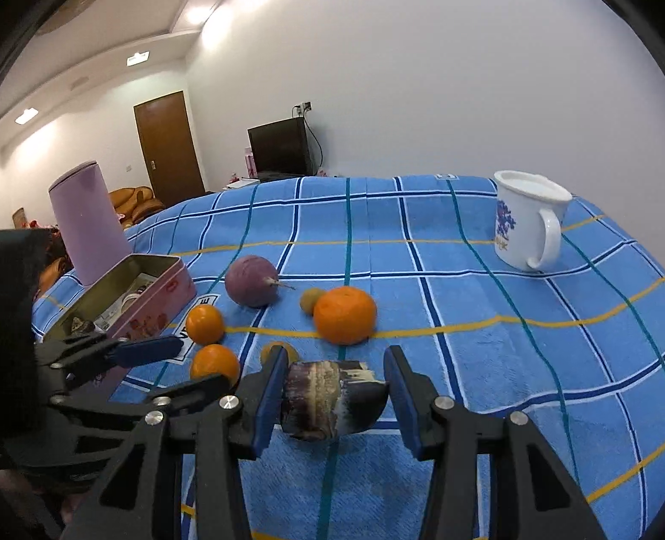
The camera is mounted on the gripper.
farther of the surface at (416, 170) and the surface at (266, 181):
the surface at (266, 181)
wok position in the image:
not in this picture
